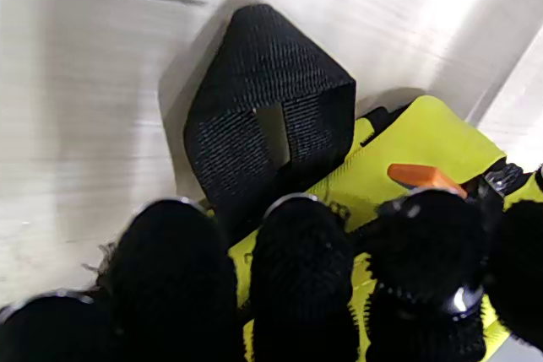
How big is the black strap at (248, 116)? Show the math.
Actual size ≈ 4.9 cm
Opposite edges: (189, 161), (329, 57)
Size in pixels = √((329 − 189)² + (161 − 57)²) = 174 px
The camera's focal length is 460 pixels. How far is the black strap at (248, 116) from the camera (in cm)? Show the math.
Distance = focal length × actual size / size in pixels = 460 × 4.9 / 174 = 13.0 cm
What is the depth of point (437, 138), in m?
0.195
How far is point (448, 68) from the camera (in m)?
0.221
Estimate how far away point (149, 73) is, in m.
0.113
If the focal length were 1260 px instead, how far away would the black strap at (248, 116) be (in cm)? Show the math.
Distance = focal length × actual size / size in pixels = 1260 × 4.9 / 174 = 35.5 cm
